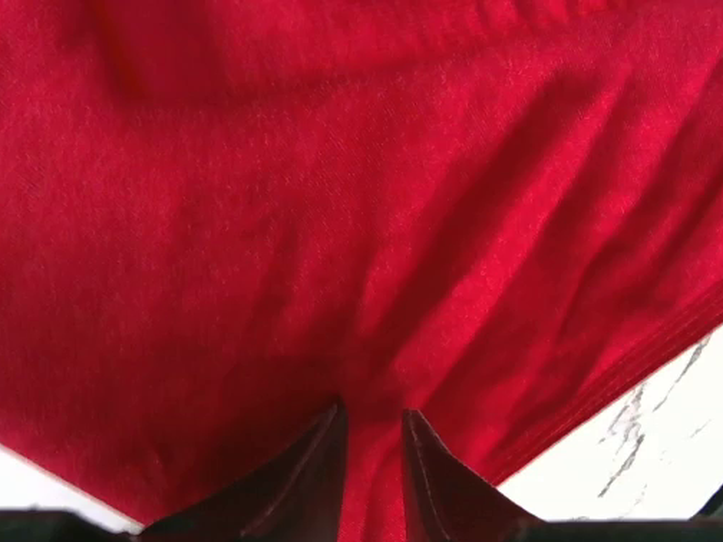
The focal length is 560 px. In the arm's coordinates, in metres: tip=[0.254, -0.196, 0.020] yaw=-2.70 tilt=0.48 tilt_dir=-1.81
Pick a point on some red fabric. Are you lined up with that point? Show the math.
Red fabric: pixel (213, 215)
Going straight down, the gripper lands at: (358, 413)
Gap right in the picture ≈ -0.030 m
Gap up in the picture ≈ 0.058 m
Picture right, in the arm's axes = (cos(yaw), sin(yaw)) = (cos(-2.70), sin(-2.70)) = (-0.904, -0.427)
Picture up, in the arm's axes = (-sin(yaw), cos(yaw)) = (0.427, -0.904)
Move = gap right * picture right + gap up * picture up = -0.030 * (-0.904, -0.427) + 0.058 * (0.427, -0.904) = (0.052, -0.040) m
Target = tip + move = (0.254, -0.196) + (0.052, -0.040) = (0.306, -0.236) m
Distance to move = sqrt(0.052^2 + (-0.040)^2) = 0.066 m
Lined up (within 0.02 m)? 0.066 >= 0.02, so no
